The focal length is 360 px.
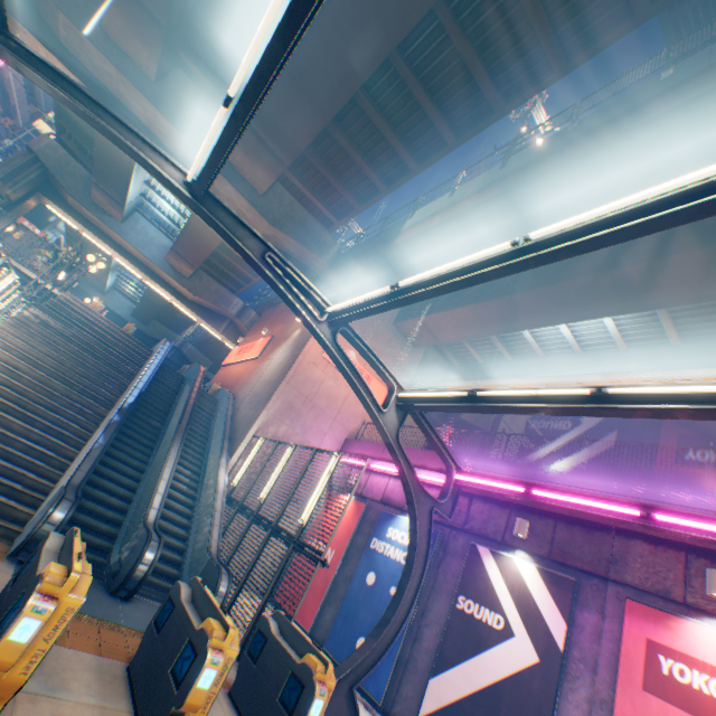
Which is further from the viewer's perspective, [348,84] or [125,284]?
[125,284]

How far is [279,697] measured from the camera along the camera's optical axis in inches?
219

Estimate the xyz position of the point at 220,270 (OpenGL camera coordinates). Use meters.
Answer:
(-10.61, 6.80, -27.72)

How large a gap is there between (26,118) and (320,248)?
152 feet

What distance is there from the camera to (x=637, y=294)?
12.0 m

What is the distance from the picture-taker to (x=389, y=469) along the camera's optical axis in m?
13.4

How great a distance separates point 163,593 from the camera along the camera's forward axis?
8.91 meters

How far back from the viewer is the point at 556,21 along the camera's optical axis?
29.7ft

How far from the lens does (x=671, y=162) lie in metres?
10.2

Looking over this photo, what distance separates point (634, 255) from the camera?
11.4m

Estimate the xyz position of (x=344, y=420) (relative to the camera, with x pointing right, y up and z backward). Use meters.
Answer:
(-0.68, -3.02, -17.39)

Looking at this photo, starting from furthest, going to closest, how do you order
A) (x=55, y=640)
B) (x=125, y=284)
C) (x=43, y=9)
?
(x=125, y=284) > (x=43, y=9) > (x=55, y=640)

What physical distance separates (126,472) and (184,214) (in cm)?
1836

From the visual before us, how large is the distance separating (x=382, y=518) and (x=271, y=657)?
6755 mm

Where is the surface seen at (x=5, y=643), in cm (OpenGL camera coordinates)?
(-330, -268, -335)

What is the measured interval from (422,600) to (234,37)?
1937cm

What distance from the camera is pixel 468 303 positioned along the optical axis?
16125mm

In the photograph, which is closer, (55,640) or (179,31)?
(55,640)

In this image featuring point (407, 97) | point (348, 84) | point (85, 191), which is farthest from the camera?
point (85, 191)

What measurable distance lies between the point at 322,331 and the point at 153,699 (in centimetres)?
636

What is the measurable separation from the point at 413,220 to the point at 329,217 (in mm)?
4119

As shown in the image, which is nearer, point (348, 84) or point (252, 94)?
point (252, 94)

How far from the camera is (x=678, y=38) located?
18344 millimetres
